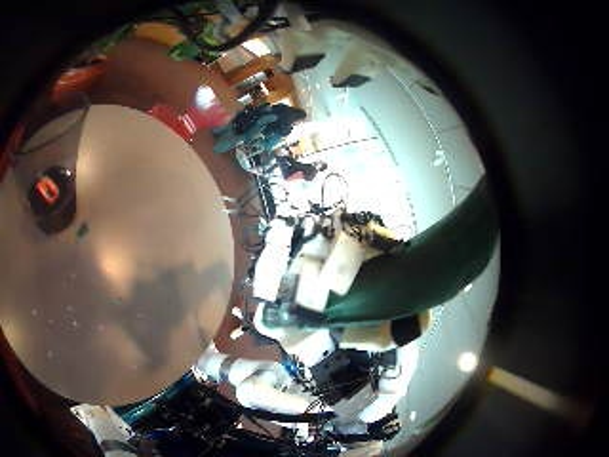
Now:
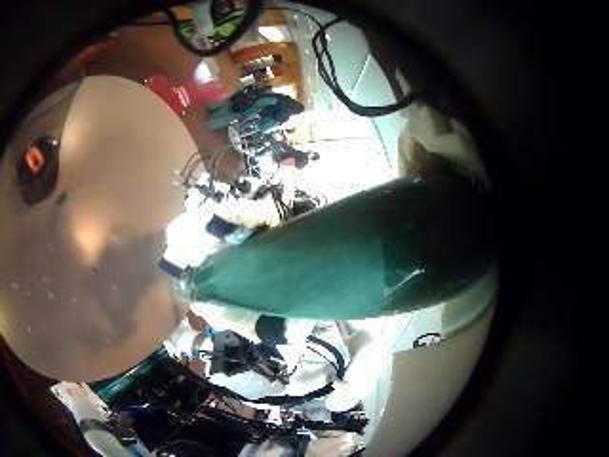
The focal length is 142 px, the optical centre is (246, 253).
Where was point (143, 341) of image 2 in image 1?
[173, 367]
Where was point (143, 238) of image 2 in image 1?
[171, 268]
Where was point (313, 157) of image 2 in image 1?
[320, 167]
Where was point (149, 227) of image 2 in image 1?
[176, 256]
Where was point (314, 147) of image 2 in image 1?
[320, 157]
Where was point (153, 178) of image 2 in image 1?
[173, 207]
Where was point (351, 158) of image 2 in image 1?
[357, 163]
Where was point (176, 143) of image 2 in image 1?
[191, 172]
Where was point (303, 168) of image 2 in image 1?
[313, 180]
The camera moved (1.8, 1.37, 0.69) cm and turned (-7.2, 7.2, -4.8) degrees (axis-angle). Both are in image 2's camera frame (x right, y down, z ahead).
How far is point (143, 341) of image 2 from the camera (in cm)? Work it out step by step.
In image 1: (173, 367)
Lens distortion: too large to triangulate
Estimated depth ~ 29.7 cm
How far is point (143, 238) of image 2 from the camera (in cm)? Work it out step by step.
In image 1: (171, 268)
Lens distortion: too large to triangulate
Estimated depth ~ 33.8 cm
